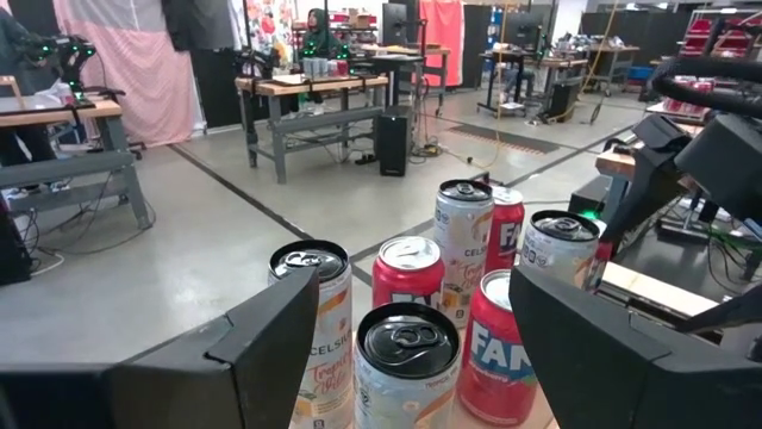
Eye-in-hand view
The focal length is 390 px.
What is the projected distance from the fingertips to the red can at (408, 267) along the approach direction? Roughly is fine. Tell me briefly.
8 inches from the fingertips.
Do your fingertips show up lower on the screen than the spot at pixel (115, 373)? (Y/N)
N.
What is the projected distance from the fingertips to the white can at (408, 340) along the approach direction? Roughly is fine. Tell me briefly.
3 inches from the fingertips.
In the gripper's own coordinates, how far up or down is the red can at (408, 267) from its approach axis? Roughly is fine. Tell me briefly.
Go 4 inches down.
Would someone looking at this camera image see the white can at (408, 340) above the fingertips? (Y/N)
N.
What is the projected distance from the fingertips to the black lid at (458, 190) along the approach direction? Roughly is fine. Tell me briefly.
11 inches from the fingertips.
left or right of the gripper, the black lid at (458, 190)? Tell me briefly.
Right, judging by the image.
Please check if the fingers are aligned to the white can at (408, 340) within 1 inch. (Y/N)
N.
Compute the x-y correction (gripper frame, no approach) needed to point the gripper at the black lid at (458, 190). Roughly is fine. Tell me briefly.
You'd move 2 inches right and 2 inches down.
